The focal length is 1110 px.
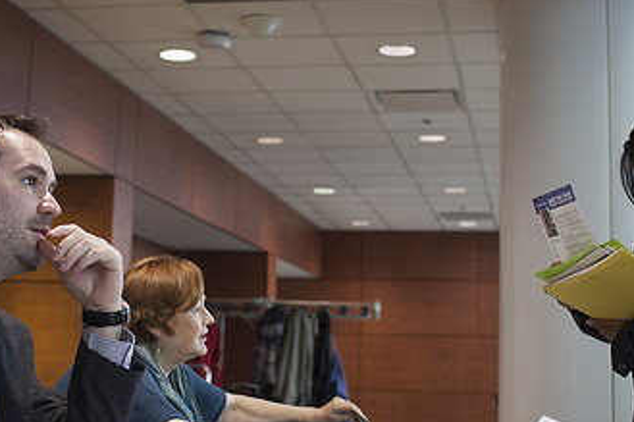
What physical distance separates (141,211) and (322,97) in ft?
7.12

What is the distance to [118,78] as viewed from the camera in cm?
741

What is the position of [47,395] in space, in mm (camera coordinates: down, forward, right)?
(383, 2300, -560)

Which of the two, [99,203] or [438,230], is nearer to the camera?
[99,203]

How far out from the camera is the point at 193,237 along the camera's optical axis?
36.4ft

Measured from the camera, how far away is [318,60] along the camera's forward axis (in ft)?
22.7

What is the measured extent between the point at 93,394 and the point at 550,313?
10.4ft

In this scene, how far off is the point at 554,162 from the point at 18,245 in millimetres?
3278

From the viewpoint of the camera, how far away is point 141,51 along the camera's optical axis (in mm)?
6758

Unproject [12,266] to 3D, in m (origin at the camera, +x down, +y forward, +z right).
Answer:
(0.11, 2.20, -0.61)

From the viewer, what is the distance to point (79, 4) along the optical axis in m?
5.91

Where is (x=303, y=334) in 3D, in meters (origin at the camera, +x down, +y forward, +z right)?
(1.11, 9.98, -0.12)

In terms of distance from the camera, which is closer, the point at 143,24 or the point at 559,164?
the point at 559,164

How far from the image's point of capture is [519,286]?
5058 millimetres

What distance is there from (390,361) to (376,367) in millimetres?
194

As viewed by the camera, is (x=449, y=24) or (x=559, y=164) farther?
(x=449, y=24)

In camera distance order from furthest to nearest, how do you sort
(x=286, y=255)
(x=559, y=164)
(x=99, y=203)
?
(x=286, y=255)
(x=99, y=203)
(x=559, y=164)

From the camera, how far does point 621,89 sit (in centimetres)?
496

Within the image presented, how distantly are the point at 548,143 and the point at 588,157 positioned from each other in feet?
0.64

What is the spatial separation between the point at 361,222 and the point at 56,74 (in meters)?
7.96

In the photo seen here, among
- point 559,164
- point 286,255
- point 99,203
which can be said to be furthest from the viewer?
point 286,255

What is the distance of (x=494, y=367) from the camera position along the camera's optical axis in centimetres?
1460

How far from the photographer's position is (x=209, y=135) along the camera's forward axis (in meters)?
9.13
